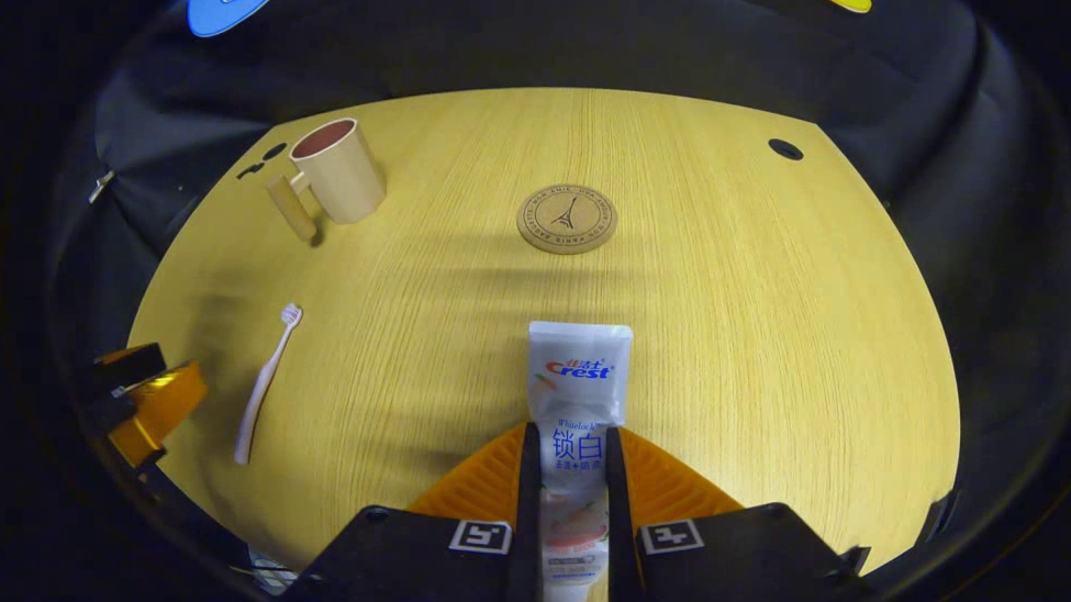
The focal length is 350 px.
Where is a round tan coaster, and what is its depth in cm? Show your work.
Position in the image: (565, 213)
Endpoints: (517, 219), (616, 219)
Apparent size = 616 - 517 = 99 px
Actual size ≈ 9.5 cm
Distance from the camera = focal length × actual size / apparent size = 350 × 9.5 / 99 = 33.6 cm
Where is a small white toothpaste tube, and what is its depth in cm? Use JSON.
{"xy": [580, 354], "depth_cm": 14.0}
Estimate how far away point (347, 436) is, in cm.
20.5
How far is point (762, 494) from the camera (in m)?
0.180
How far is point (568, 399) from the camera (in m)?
0.136
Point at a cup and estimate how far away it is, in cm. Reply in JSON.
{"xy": [331, 156], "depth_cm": 25.7}
